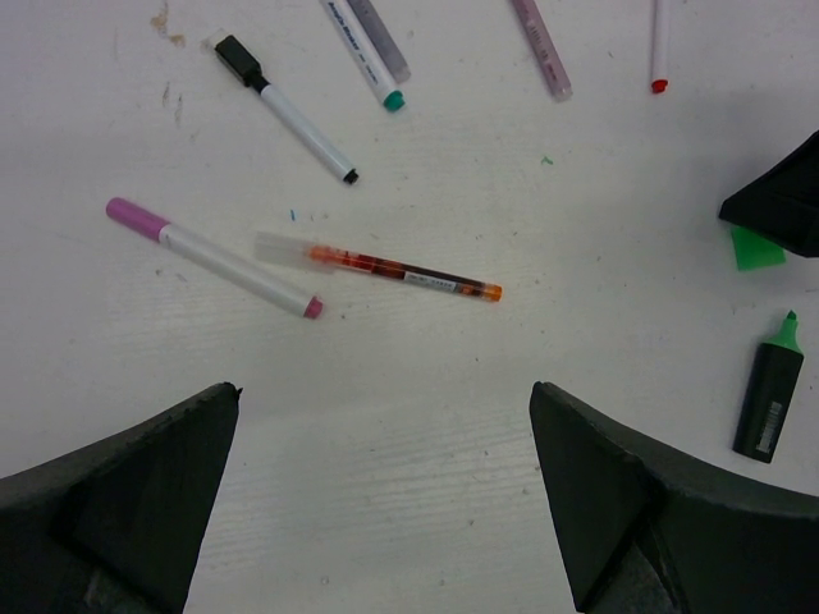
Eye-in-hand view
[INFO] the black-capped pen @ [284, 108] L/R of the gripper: left
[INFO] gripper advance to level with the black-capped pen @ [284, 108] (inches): 8
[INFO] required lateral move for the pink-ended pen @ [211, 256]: left
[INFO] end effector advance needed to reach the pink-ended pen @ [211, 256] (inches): 5
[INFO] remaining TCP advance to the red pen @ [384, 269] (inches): 5
